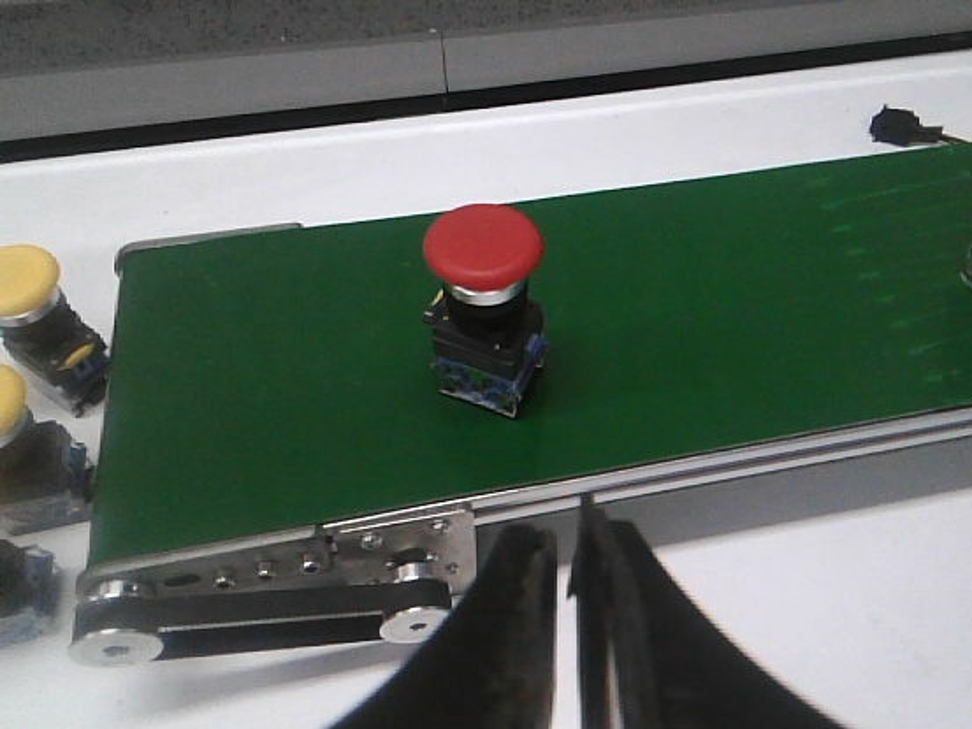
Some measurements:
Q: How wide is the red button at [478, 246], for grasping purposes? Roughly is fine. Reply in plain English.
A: The span of the red button at [478, 246] from edge to edge is 4 centimeters.
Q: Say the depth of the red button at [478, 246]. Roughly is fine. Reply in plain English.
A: The red button at [478, 246] appears at a camera distance of 28 centimeters.
